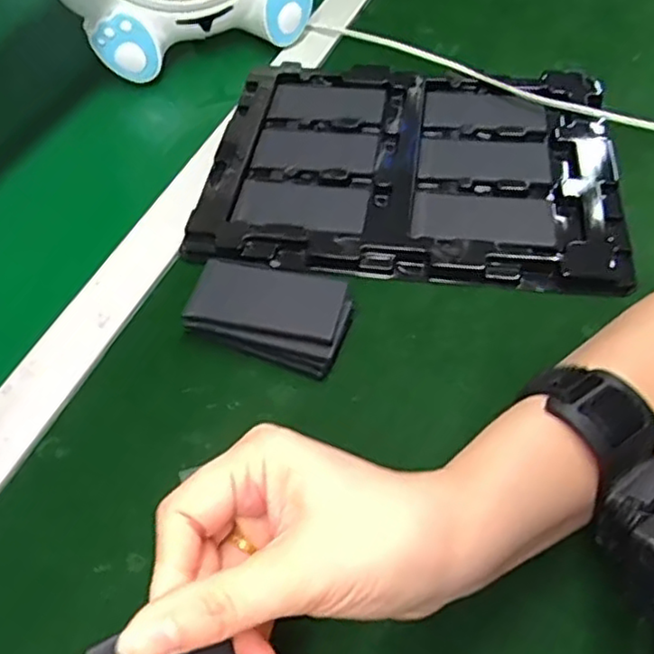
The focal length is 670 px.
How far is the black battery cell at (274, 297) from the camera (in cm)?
38.3
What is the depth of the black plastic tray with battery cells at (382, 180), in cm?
47.3
